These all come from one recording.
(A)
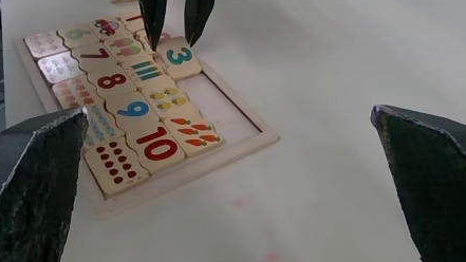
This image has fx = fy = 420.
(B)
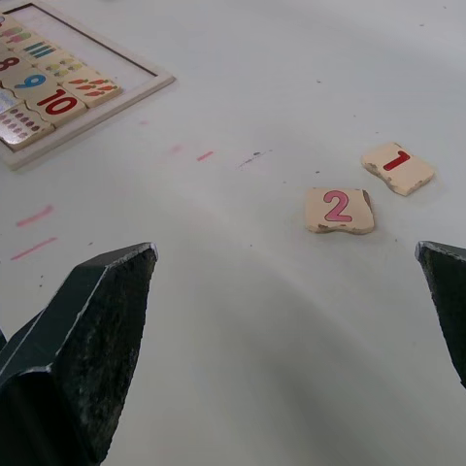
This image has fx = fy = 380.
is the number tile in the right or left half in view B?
right
